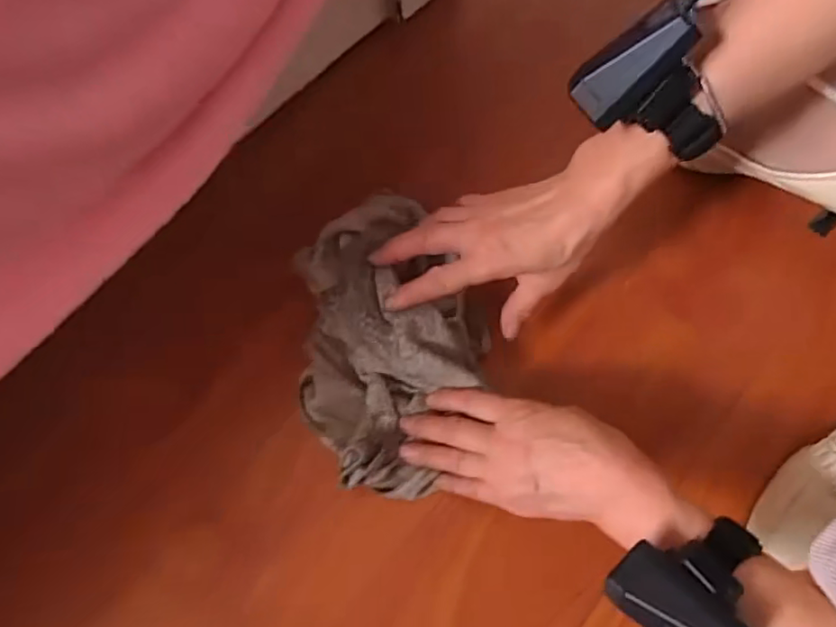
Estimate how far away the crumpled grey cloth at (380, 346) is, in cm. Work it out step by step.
Edges: (388, 195), (398, 499)
Physical span ≈ 22.8 cm
Span in pixels = √((398 - 388)² + (499 - 195)²) = 304 px
Focal length ≈ 590 px
Depth = focal length · physical span / span in pixels = 590 · 22.8 / 304 = 44.2 cm
